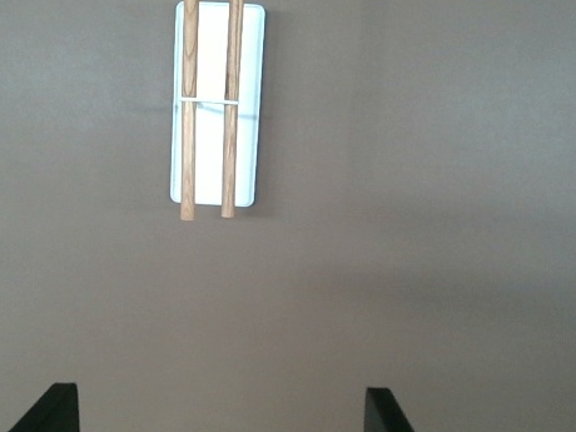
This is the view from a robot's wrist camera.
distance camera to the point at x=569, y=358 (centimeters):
66.0
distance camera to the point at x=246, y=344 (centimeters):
64.3
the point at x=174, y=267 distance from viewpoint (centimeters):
62.5
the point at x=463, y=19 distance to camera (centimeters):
59.4
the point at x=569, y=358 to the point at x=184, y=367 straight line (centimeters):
51.3
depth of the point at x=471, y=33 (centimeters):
59.6
